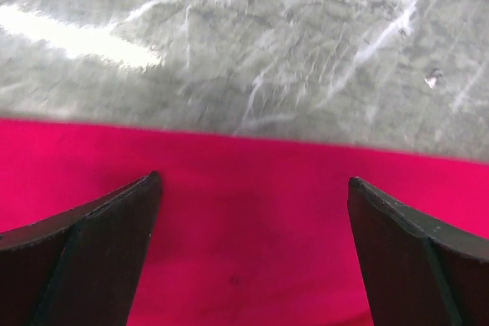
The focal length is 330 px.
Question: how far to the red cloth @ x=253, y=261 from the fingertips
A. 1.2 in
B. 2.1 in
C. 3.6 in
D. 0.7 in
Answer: B

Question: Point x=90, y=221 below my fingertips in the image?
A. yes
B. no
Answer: A

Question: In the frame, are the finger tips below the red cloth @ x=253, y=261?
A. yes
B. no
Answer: B

